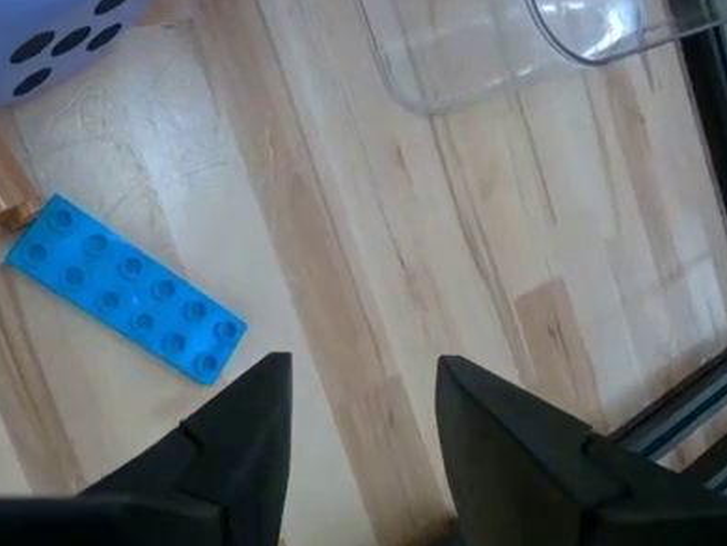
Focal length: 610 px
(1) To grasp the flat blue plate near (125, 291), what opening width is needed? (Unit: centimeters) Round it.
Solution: I'd estimate 3 centimeters.
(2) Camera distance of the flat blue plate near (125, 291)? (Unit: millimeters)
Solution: It's 245 millimeters away.
